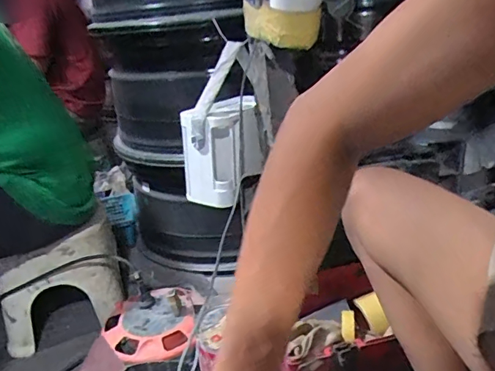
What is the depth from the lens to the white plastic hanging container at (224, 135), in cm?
78.4
